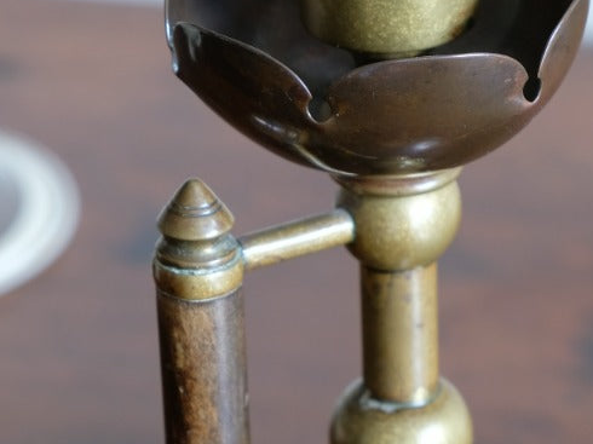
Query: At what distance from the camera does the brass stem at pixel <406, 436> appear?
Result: 51.8 centimetres.
